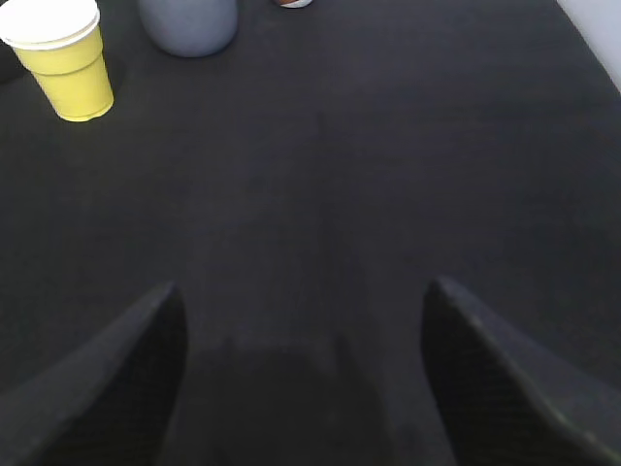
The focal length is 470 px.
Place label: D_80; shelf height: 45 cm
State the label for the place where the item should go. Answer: The item should go to the place labelled D_80.
How far back from the lens is the spot at pixel (222, 330)? Answer: Around 27.7 cm.
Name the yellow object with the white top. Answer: a disposable cup
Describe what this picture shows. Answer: A mostly empty dark surface is seen from a gripper's camera, with a yellow cup, a rounded blue-grey object and part of a red and white object along the top edge.
Find the depth of the spot at pixel (506, 237). Answer: 31.4 cm or so.
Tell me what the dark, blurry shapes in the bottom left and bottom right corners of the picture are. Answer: They look like the two fingers of the gripper holding the camera.
Going by depth from the camera, is the spot at pixel (504, 402) the nearer one relative to the spot at pixel (485, 134)? Answer: yes
Is it more than 10 cm from the camera to the yellow paper cup at (63, 58)? Answer: yes
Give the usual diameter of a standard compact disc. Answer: 12 centimetres
